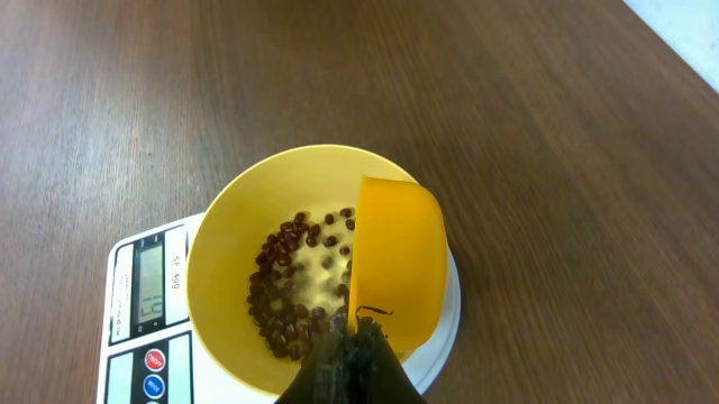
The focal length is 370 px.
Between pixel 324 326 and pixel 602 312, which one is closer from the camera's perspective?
pixel 324 326

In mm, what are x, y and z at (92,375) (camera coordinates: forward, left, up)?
(230, 168, -111)

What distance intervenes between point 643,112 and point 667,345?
0.604 feet

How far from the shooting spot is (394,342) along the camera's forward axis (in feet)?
0.378

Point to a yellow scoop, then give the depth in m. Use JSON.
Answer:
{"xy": [400, 264], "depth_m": 0.118}

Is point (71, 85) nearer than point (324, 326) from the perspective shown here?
No

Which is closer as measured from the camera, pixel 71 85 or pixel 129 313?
pixel 129 313

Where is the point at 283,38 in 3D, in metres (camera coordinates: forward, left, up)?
(0.376, 0.075, 0.168)

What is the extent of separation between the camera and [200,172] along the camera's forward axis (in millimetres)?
301

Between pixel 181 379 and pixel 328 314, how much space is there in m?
0.094

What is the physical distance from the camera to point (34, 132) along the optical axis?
0.341m

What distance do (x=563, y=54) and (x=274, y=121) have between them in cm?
27.1

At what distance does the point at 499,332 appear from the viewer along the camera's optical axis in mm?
223

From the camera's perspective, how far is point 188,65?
36.7cm

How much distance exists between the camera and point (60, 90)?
367 millimetres

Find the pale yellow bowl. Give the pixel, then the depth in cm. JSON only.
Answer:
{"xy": [225, 258], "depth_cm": 19.1}

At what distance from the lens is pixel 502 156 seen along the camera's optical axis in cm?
28.5

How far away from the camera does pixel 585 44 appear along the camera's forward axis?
33.7cm

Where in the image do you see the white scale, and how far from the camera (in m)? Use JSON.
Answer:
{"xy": [124, 370], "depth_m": 0.213}

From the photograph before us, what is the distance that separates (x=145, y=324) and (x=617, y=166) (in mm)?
346
